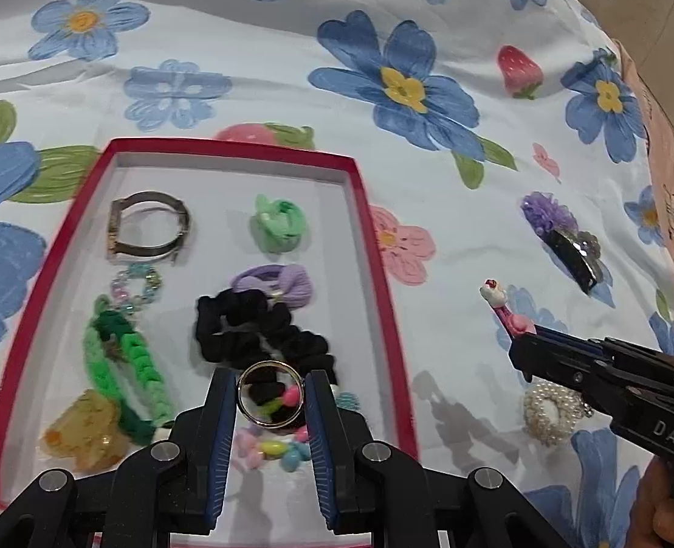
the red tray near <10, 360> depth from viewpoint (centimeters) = 13
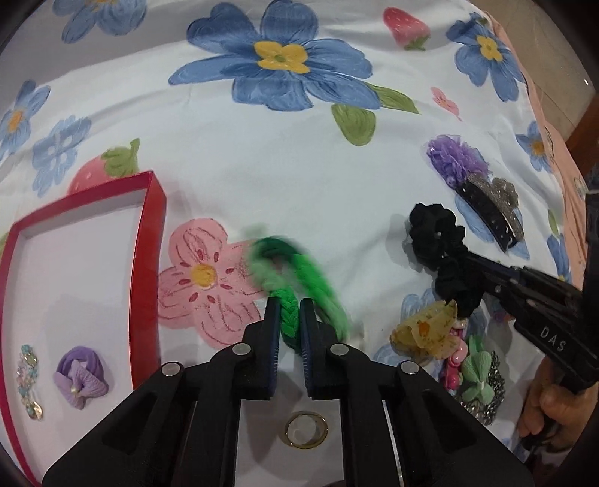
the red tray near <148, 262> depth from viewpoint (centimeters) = 11
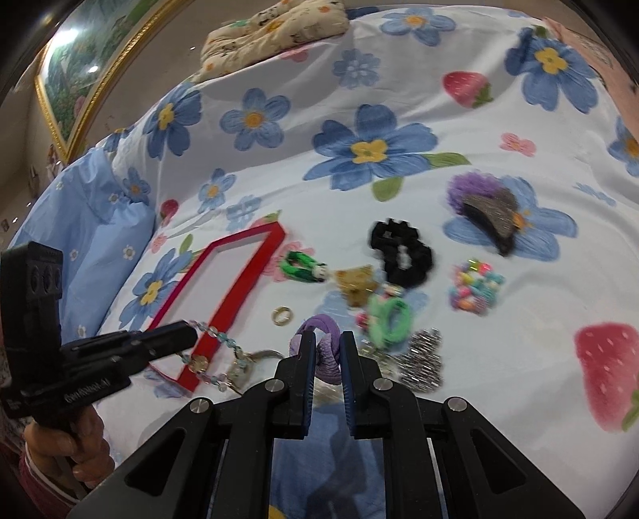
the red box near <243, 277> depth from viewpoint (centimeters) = 32
